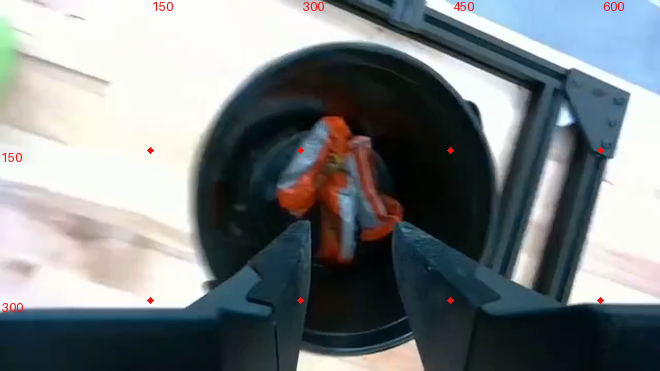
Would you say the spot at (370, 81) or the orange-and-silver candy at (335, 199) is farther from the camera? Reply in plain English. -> Farther: the orange-and-silver candy at (335, 199)
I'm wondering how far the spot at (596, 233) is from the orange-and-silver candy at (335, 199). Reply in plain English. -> Best guess: 24.5 centimeters.
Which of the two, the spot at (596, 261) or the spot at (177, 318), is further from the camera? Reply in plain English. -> The spot at (596, 261), it's more distant.
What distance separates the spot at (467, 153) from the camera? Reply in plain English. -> Approximately 17.7 centimeters.
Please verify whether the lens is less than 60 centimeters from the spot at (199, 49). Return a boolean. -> True
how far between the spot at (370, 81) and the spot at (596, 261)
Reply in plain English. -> Roughly 27.2 centimeters.
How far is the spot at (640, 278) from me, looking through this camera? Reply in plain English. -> Roughly 30.1 centimeters from the viewpoint.
